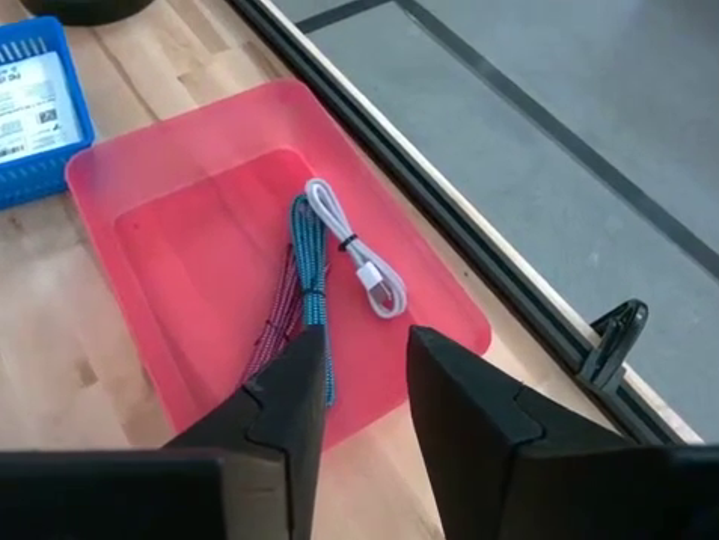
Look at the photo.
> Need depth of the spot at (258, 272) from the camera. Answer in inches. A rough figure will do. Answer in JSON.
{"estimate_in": 15}
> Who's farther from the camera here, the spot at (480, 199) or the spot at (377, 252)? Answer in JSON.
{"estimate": "spot at (480, 199)"}
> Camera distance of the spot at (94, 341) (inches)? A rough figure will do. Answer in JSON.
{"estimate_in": 13}
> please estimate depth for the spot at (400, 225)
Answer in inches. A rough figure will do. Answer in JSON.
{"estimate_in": 13}
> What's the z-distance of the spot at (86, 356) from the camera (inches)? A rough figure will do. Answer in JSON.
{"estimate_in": 13}
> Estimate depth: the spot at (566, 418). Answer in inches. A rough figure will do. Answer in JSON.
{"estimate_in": 3}
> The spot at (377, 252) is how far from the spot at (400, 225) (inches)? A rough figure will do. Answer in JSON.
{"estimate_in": 2}
